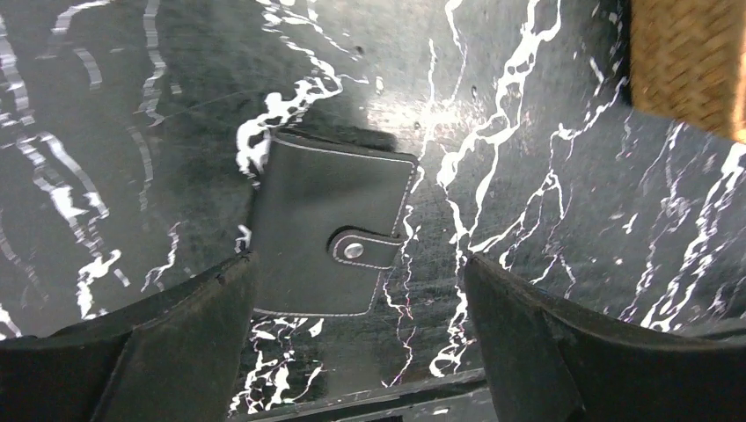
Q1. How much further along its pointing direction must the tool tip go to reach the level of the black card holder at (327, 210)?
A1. The black card holder is 0.039 meters ahead.

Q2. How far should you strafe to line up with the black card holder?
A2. About 0.016 meters left.

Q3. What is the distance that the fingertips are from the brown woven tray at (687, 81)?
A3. The fingertips are 0.173 meters from the brown woven tray.

